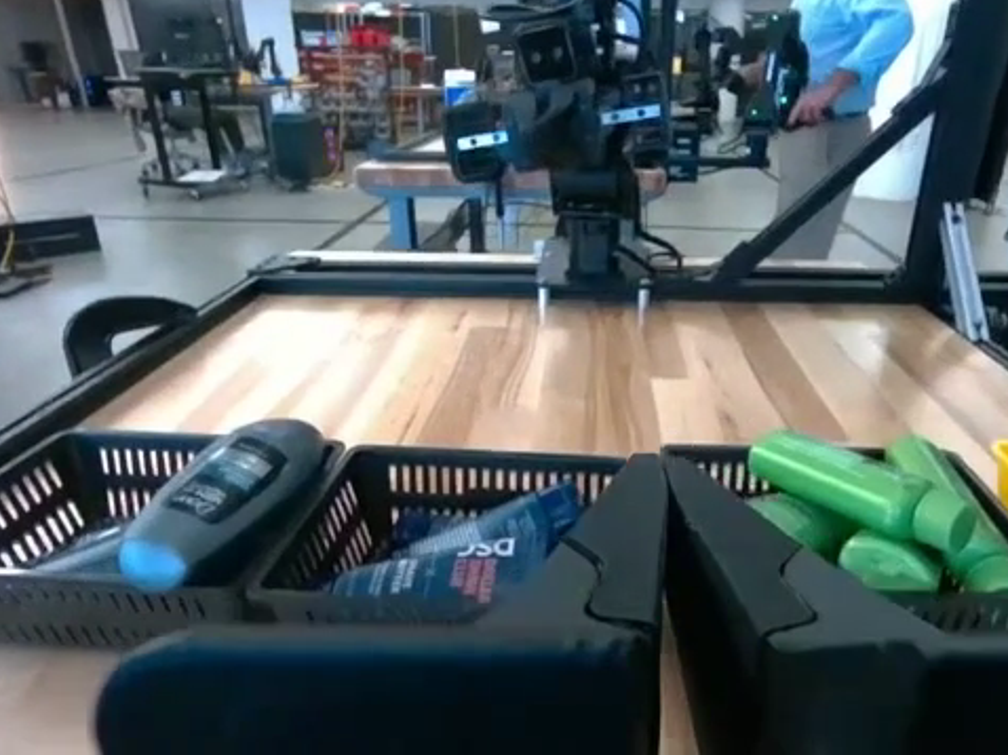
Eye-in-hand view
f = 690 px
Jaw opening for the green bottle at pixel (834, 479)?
2.7 cm
